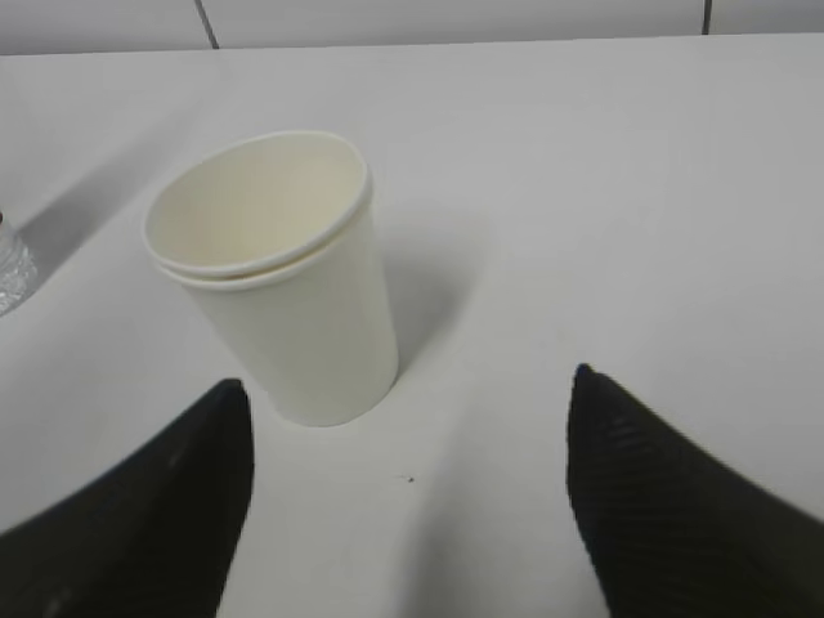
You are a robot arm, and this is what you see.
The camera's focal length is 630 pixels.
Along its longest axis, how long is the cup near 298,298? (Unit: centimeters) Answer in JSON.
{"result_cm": 10.6}
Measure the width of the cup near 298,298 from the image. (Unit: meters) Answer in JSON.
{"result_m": 0.064}
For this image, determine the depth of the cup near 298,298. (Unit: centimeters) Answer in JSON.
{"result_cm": 19.0}
